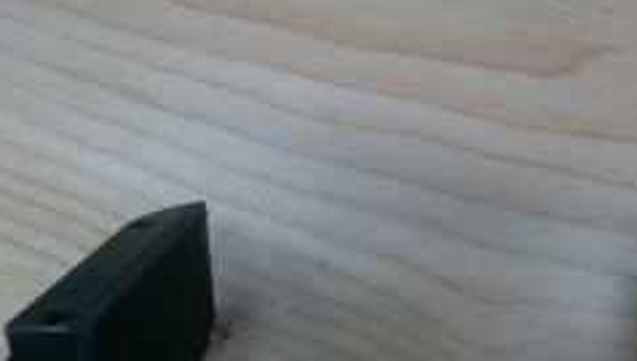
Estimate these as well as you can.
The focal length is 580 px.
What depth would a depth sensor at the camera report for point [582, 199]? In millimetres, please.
106

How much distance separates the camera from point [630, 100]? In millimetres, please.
116

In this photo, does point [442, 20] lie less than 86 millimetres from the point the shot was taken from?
nope

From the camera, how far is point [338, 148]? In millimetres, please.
118

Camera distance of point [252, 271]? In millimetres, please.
107

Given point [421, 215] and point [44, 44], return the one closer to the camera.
point [421, 215]

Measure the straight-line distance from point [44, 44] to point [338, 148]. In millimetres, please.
74

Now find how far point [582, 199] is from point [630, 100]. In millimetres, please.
28

